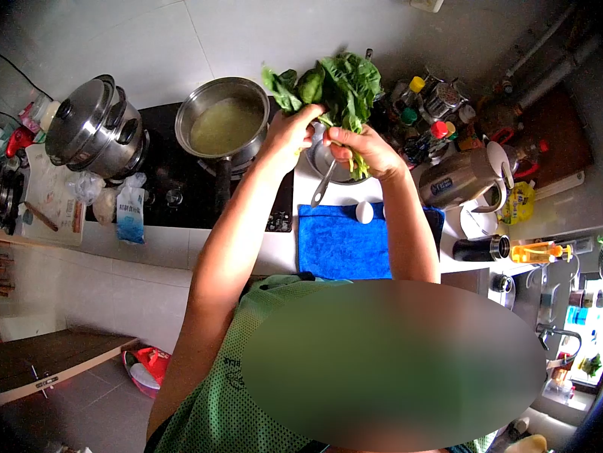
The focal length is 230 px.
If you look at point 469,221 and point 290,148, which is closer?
point 290,148

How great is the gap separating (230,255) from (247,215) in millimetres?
56

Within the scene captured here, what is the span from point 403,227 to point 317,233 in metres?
0.273

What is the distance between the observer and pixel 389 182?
33.0cm

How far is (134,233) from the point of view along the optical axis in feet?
1.713

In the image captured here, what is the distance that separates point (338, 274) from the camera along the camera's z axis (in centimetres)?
57.1

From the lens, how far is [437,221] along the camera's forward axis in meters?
0.584

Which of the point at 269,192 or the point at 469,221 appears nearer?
the point at 269,192

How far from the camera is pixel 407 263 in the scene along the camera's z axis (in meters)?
0.329

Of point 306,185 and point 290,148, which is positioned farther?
point 306,185

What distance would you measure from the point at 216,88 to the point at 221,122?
11.1cm

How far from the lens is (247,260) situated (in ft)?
1.028

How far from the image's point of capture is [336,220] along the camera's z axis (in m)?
0.582

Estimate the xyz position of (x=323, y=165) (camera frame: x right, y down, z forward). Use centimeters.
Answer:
(5.9, -16.3, 60.2)

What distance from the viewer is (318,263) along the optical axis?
57.0 cm

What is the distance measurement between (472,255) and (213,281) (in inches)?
29.58

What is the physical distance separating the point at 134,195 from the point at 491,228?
3.706ft

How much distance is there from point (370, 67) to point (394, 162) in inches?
5.52

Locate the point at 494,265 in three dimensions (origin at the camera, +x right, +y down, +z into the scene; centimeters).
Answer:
(69.8, 15.0, 61.6)

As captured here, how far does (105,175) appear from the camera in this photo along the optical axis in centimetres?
50.7

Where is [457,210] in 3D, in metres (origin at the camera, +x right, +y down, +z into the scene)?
(0.471, -0.043, 0.584)
